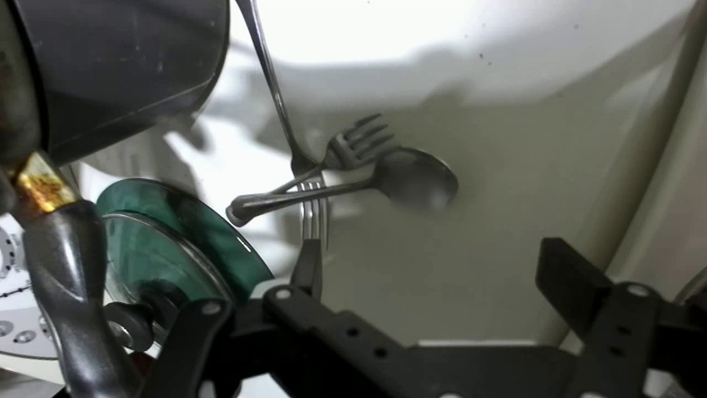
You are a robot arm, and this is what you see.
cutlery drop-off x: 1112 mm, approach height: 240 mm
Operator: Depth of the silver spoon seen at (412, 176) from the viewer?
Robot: 23.5 centimetres
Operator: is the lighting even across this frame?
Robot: No, there are bright washed-out patches next to darker shadowed areas.
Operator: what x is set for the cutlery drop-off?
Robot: The cutlery drop-off x is set to 1112 mm.
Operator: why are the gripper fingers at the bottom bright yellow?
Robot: They aren't yellow, the gripper fingers are black.
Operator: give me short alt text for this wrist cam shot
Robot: Metal cutlery lies on a pale surface near cookware, with black gripper fingers at the bottom edge.
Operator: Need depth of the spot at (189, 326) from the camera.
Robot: 10.0 centimetres
